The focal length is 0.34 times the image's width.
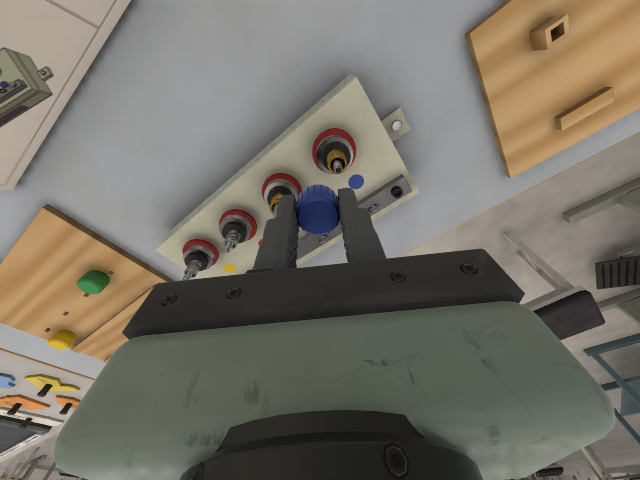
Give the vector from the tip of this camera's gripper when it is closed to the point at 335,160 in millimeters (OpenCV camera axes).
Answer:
(13, -35, 16)

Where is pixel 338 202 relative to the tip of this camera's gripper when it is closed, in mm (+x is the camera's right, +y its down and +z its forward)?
(13, 1, -15)

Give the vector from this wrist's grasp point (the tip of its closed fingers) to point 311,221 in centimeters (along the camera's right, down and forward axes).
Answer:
(-0.4, 1.3, -1.4)

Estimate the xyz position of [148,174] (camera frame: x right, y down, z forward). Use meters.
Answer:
(-0.182, -0.070, 0.253)

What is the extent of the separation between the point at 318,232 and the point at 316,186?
2.9 centimetres

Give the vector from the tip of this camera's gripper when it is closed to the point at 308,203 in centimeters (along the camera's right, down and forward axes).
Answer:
(-0.5, 0.3, -2.1)

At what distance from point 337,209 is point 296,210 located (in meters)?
0.026

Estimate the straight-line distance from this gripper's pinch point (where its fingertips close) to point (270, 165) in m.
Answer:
0.080

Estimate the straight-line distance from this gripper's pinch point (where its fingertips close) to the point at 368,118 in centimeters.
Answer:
9.1

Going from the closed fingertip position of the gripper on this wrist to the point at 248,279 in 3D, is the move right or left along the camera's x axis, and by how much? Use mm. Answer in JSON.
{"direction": "left", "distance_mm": 22}

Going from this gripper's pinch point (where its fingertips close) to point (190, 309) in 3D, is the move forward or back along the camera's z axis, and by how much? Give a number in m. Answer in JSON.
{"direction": "back", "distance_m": 0.092}

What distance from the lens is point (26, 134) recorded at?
21.2 cm

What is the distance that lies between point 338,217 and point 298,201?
0.089 ft

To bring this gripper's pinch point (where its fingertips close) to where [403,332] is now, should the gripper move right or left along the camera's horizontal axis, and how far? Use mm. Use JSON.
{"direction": "right", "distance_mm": 21}

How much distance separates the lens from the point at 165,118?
222mm

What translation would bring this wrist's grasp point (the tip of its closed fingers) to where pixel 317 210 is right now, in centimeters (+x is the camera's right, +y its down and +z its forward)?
(0.0, 0.6, -1.8)

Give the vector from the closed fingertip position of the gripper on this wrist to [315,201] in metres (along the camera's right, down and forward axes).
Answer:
(-0.001, 0.001, -0.022)

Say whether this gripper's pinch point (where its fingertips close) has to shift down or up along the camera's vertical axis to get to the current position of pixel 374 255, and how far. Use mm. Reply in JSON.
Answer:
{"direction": "down", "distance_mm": 31}

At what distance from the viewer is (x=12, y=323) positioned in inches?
15.11

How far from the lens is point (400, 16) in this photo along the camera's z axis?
184 millimetres
